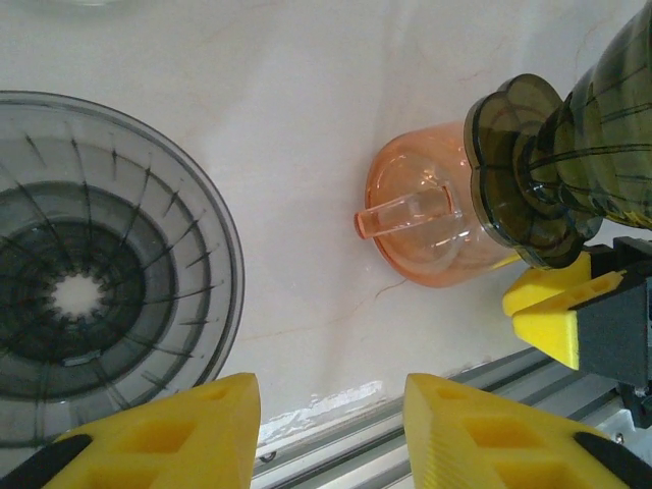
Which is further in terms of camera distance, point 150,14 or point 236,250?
point 150,14

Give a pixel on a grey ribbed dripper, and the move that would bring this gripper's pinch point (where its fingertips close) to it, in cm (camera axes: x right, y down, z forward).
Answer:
(93,294), offset (-10.7, -1.2, 8.6)

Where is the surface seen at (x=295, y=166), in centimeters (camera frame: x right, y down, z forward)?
(-1.8, -4.5, 23.6)

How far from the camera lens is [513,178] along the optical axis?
183 mm

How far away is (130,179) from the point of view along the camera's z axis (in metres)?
0.138

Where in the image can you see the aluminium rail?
(383, 436)

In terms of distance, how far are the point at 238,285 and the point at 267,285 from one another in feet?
0.280

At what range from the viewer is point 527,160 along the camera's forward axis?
186 millimetres

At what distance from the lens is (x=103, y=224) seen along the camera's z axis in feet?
0.505

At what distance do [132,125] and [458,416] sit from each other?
11.9 centimetres

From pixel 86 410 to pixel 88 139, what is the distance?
0.278ft

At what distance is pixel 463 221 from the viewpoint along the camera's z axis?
19.7cm

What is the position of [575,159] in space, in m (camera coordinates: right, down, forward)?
(0.098, -0.033, 0.156)

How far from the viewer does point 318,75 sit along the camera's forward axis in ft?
0.831

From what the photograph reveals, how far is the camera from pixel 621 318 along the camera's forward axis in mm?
204

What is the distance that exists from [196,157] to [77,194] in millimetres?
76

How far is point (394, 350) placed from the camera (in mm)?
248

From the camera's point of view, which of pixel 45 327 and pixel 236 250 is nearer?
pixel 236 250
